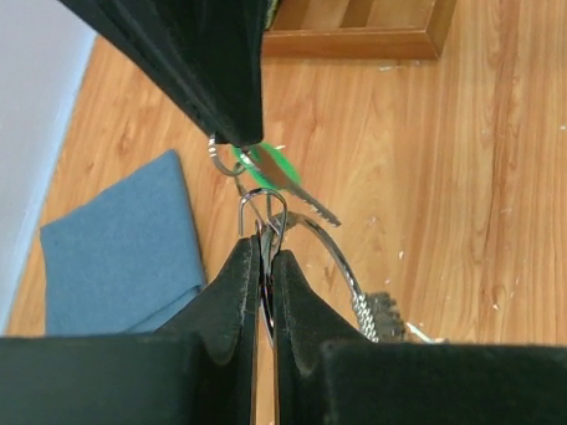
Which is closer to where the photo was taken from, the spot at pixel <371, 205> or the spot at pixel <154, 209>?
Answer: spot at pixel <371, 205>
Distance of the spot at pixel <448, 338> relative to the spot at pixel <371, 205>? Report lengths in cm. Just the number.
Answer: 13.4
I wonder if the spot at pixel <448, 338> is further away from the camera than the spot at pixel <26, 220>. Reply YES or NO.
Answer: NO
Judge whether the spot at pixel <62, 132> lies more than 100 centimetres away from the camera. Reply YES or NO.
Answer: NO
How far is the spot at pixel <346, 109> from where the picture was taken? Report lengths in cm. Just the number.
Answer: 50.1
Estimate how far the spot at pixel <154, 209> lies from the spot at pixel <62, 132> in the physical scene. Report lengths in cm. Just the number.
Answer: 30.1
